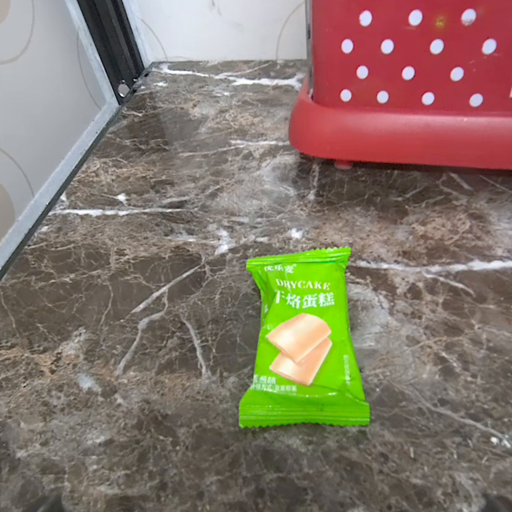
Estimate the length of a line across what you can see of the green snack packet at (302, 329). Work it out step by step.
Physical size: about 7.8 cm
Opposite edges: (301, 253), (304, 422)
Size in pixels = sqrt((304 - 301)^2 + (422 - 253)^2) = 169 px
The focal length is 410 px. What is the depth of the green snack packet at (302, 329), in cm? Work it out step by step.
Distance from the camera = focal length * physical size / size in pixels = 410 * 7.8 / 169 = 18.9 cm
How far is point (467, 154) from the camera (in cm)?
23.0
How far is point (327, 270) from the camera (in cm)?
20.4
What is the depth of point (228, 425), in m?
0.180
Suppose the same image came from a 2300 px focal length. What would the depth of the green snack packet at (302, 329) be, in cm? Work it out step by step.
Distance from the camera = focal length * physical size / size in pixels = 2300 * 7.8 / 169 = 106.2 cm
